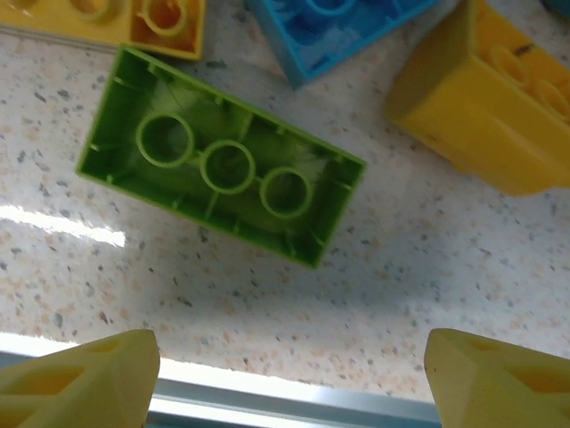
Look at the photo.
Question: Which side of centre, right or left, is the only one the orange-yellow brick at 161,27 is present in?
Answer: Left

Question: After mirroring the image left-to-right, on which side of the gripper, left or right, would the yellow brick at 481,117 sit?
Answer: Left

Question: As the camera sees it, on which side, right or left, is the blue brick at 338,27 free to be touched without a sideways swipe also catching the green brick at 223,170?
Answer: Right

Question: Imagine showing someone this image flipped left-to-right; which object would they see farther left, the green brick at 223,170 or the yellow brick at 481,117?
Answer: The yellow brick

